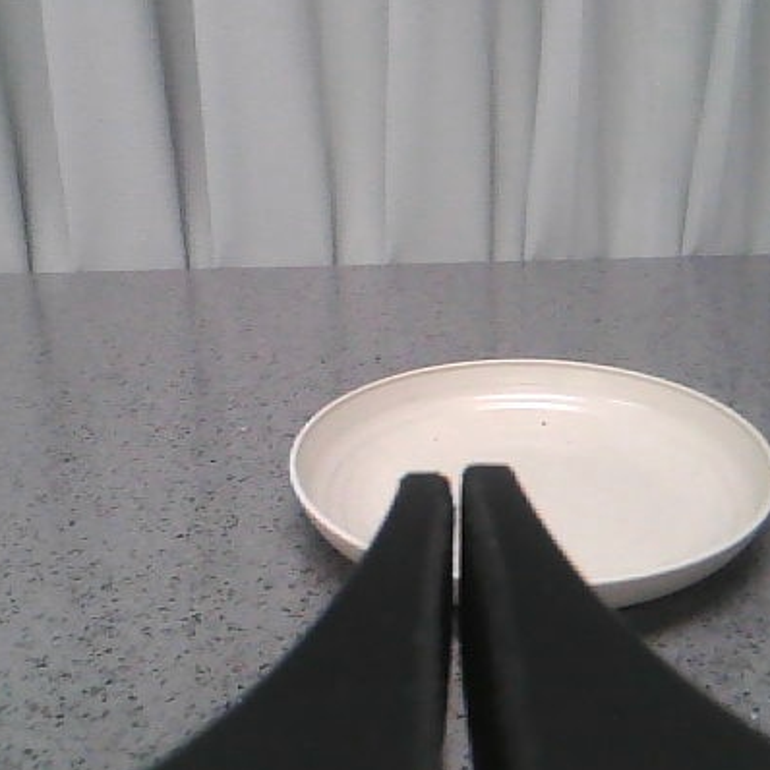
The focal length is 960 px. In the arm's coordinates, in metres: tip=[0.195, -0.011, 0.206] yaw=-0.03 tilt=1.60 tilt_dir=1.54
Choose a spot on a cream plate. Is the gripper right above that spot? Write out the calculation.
Cream plate: pixel (629, 469)
Going straight down, the gripper lands: below the image
Error right in the image ≈ 0.081 m
Error up in the image ≈ 0.268 m
Image right, in the arm's axes = (cos(yaw), sin(yaw)) = (cos(-0.03), sin(-0.03)) = (1.000, -0.030)
Image up, in the arm's axes = (-sin(yaw), cos(yaw)) = (0.030, 1.000)
Move = error right × image right + error up × image up = 0.081 × (1.000, -0.030) + 0.268 × (0.030, 1.000) = (0.089, 0.266) m
Goal = tip + move = (0.195, -0.011) + (0.089, 0.266) = (0.284, 0.255) m
Length of the move = √(0.089² + 0.266²) = 0.280 m
Lined up (within 0.02 m)? 0.280 ≥ 0.02, so no
